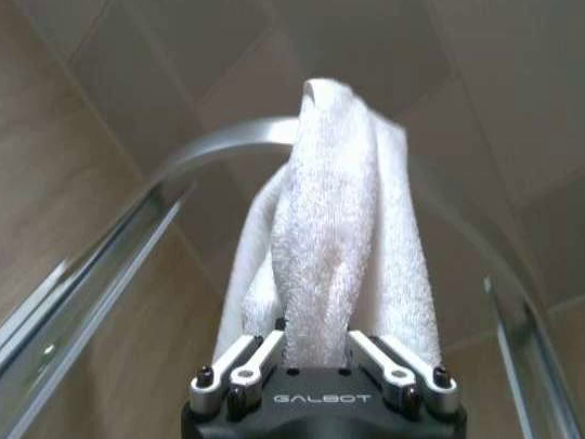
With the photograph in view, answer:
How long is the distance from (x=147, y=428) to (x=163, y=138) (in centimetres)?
60.8

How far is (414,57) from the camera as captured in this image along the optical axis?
2.561 feet

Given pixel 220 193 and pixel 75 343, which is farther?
pixel 220 193

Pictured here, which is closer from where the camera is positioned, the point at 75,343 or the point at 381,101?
the point at 75,343

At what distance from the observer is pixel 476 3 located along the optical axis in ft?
2.31

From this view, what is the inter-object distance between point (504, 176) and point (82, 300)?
0.88 meters

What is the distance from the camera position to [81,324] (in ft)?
1.34

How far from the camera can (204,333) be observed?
1119 mm

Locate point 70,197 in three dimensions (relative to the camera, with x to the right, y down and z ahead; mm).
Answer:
(-571, -42, 908)

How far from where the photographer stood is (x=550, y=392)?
0.45 m

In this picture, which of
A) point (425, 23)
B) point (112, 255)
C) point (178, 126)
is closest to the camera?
point (112, 255)

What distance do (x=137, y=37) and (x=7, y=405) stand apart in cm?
80.8

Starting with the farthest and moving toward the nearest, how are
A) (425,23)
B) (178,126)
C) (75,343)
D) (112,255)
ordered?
(178,126) > (425,23) > (112,255) > (75,343)

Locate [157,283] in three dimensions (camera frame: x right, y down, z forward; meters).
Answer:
(-0.395, 0.139, 1.039)

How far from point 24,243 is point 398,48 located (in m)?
0.90

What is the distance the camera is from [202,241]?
1.14 metres

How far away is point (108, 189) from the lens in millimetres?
1008

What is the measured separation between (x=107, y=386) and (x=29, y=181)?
16.20 inches

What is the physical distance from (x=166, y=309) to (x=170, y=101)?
45.3 cm

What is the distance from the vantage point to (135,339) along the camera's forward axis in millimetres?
934

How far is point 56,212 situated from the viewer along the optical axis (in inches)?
34.00

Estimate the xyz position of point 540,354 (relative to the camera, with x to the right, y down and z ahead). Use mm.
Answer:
(343, 141, 487)

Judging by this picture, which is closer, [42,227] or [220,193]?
[42,227]
